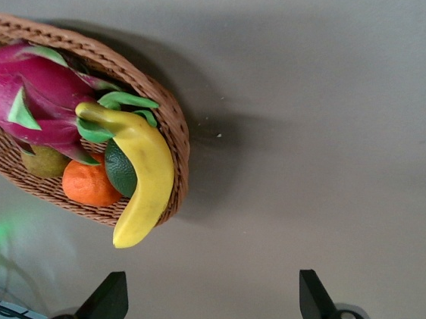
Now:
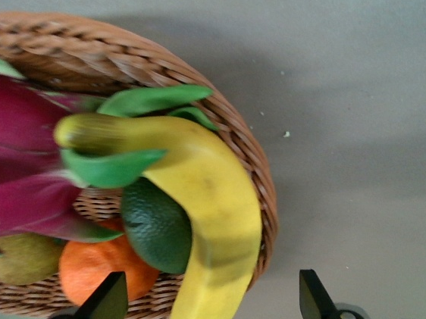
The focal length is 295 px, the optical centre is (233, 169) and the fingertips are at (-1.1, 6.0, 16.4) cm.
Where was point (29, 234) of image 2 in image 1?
[51, 148]
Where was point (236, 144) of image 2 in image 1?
[170, 135]
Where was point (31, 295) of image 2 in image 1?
[42, 185]
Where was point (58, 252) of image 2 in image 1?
[65, 164]
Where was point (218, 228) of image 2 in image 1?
[144, 176]
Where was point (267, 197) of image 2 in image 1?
[182, 169]
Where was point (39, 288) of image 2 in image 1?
[48, 182]
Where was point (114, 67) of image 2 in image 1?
[117, 75]
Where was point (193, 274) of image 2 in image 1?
[133, 199]
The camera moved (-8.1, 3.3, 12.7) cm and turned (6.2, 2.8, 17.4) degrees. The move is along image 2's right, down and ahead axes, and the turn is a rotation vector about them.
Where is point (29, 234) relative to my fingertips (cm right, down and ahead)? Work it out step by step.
Same point in image 1: (51, 148)
Lens distortion: small
With the camera's turn undone = (51, 148) rotated by (-6.2, -2.8, -17.4) degrees = (36, 239)
Disparity in x = 36 - 29 = 7 px, too small to triangulate
Estimated depth ≈ 21.5 cm
Right of the camera = (x - centre x) · depth / focal length = (29 - 233) · 21.5 / 295 = -14.9 cm
Down from the camera = (y - centre y) · depth / focal length = (234 - 169) · 21.5 / 295 = 4.7 cm
From the fingertips = (right, down, depth) - fingertips = (-14.9, 4.7, 21.5) - (-1.1, 6.0, 16.4) = (-13.8, -1.3, 5.1) cm
Between the fingers? no
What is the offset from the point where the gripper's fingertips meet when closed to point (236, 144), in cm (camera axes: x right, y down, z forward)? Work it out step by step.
Same point in image 1: (170, 135)
Lens distortion: small
With the camera's turn undone = (170, 135) rotated by (-6.2, -2.8, -17.4) degrees = (153, 189)
Disparity in x = 153 - 236 = -83 px
Pixels from centre = 153 - 233 = -80 px
Depth = (focal length · move right - pixels from centre · move ahead) / disparity = (295 · (-8.1) - (-80) · 12.7) / (-83) = (-2389.5 - (-1016)) / (-83) = -1373.5 / (-83) = 16.5 cm
Right of the camera = (x - centre x) · depth / focal length = (236 - 233) · 16.5 / 295 = 0.2 cm
Down from the camera = (y - centre y) · depth / focal length = (144 - 169) · 16.5 / 295 = -1.4 cm
From the fingertips = (right, down, depth) - fingertips = (0.2, -1.4, 16.5) - (-1.1, 6.0, 16.4) = (1.3, -7.4, 0.1) cm
Between the fingers? no
